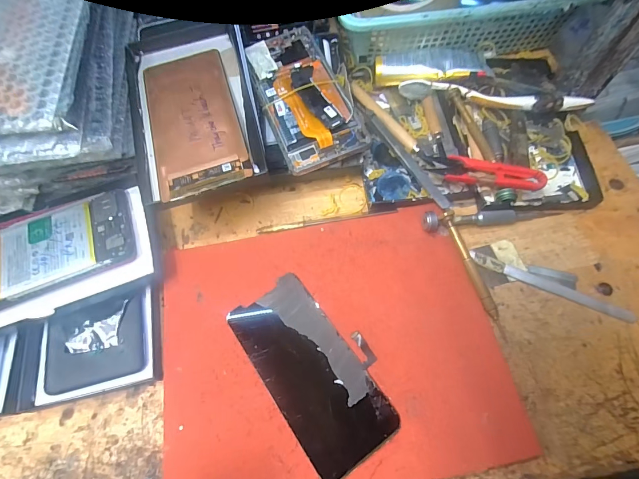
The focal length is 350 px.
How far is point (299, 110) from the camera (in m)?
0.320
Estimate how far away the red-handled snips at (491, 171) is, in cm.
31.4
